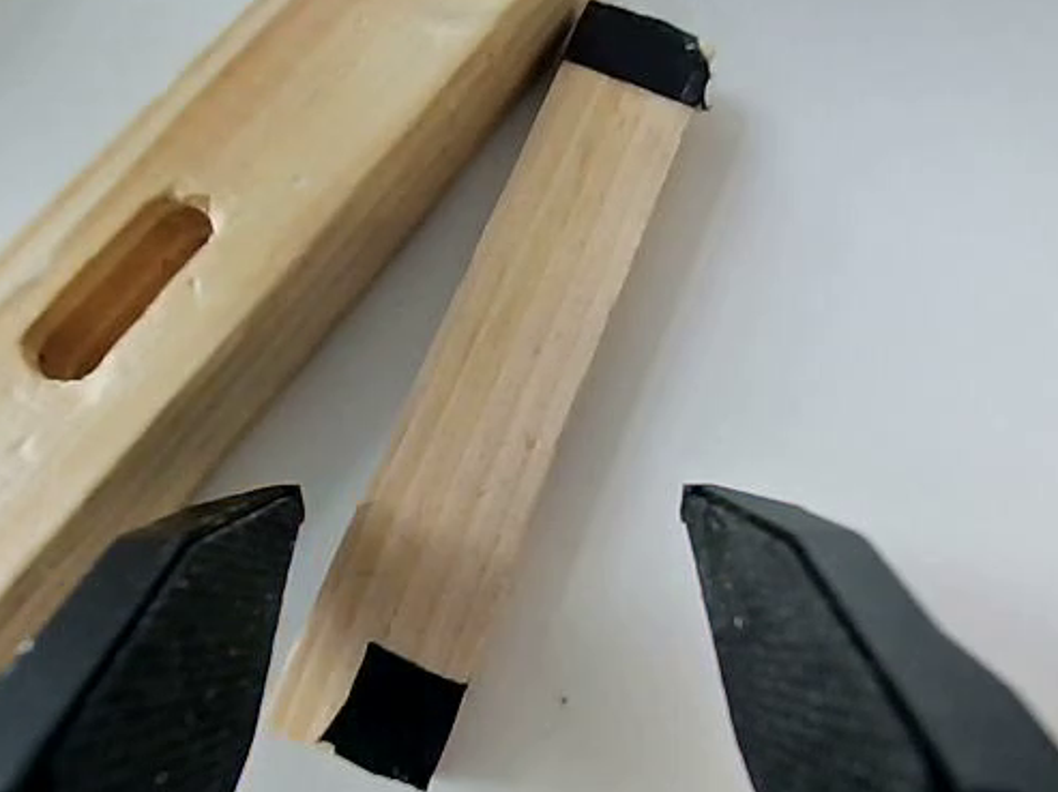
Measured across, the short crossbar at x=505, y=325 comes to 0.025 m.
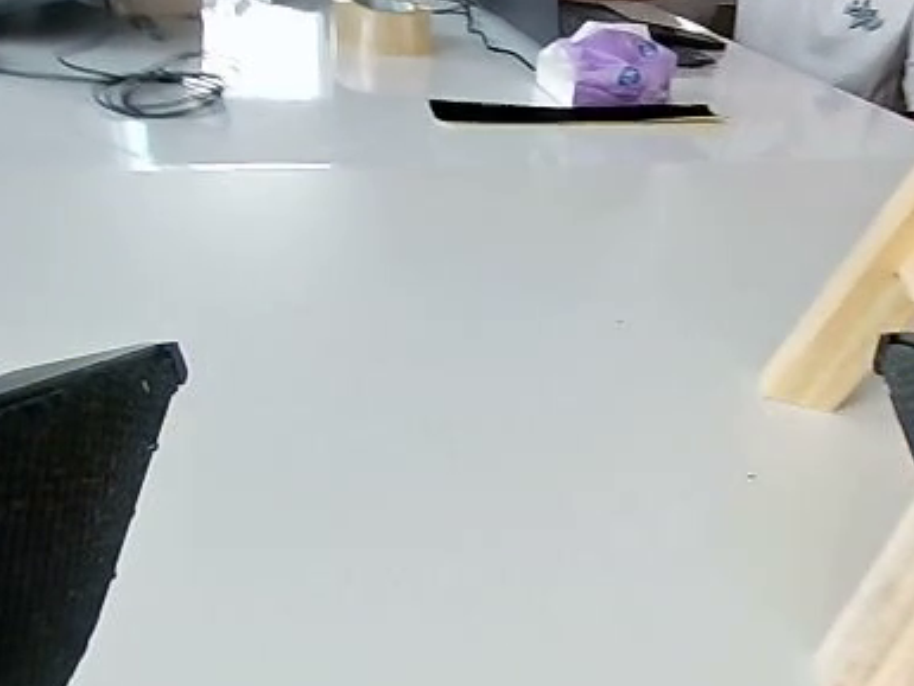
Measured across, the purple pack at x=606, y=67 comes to 0.081 m.
